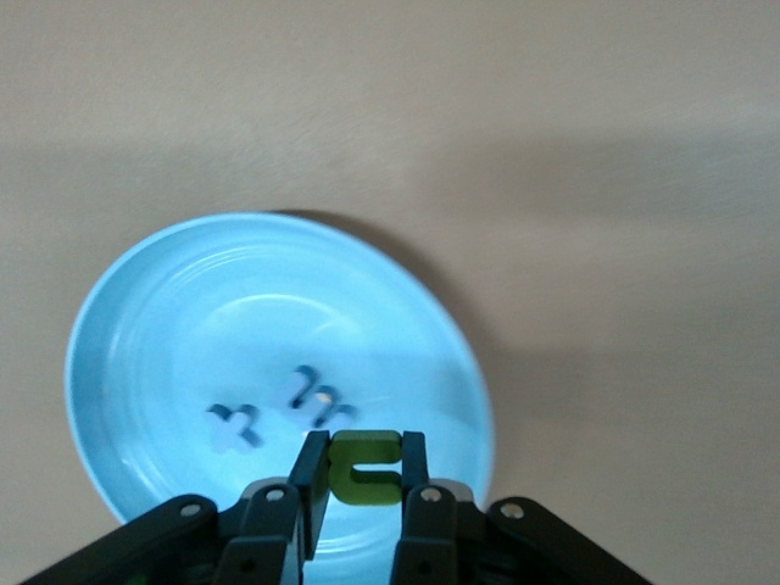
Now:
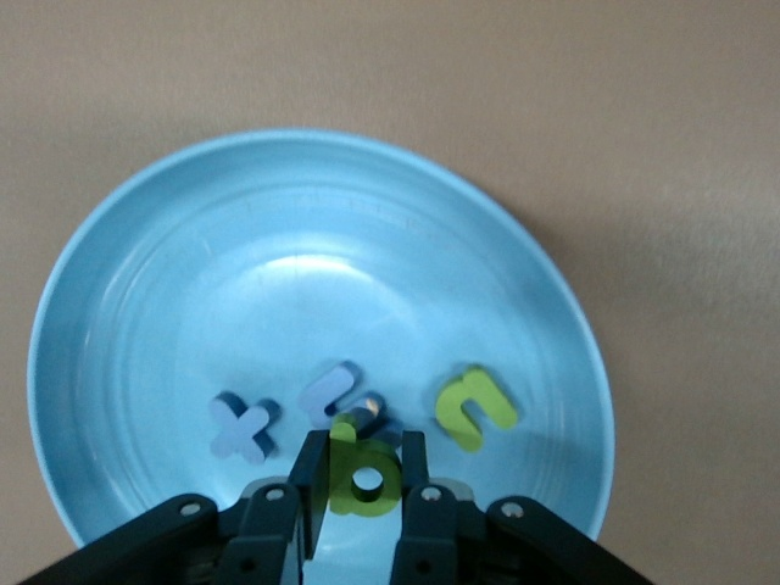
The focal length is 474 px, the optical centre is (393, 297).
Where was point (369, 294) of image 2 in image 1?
[313, 314]
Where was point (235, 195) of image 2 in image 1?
[205, 252]
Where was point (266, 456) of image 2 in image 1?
[254, 447]
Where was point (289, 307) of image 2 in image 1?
[257, 329]
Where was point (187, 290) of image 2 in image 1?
[181, 324]
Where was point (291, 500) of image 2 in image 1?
on the gripper
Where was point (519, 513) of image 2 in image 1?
on the gripper
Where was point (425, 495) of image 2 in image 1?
on the gripper
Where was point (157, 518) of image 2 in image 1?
on the gripper
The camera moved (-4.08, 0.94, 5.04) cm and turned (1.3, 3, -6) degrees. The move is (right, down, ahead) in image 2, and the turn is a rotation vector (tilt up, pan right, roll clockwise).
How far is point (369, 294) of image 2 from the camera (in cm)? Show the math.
Match in image 1: (313, 314)
Lens distortion: small
Without the rotation = (313, 314) rotated by (-1.3, -3, 6) degrees = (285, 315)
Shift in x = 285 - 369 = -84 px
Pixels from centre = 285 - 393 = -108 px
Depth = (focal length * move right - pixels from centre * move ahead) / shift = (474 * (-4.08) - (-108) * 5.04) / (-84) = (-1933.92 - (-544.32)) / (-84) = -1389.6 / (-84) = 16.5 cm
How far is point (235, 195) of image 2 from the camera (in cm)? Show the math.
Match in image 1: (205, 252)
Lens distortion: small
Without the rotation = (205, 252) rotated by (-1.3, -3, 6) degrees = (182, 241)
Shift in x = 182 - 235 = -53 px
Pixels from centre = 182 - 393 = -211 px
Depth = (focal length * move right - pixels from centre * move ahead) / shift = (474 * (-4.08) - (-211) * 5.04) / (-53) = (-1933.92 - (-1063.44)) / (-53) = -870.48 / (-53) = 16.4 cm
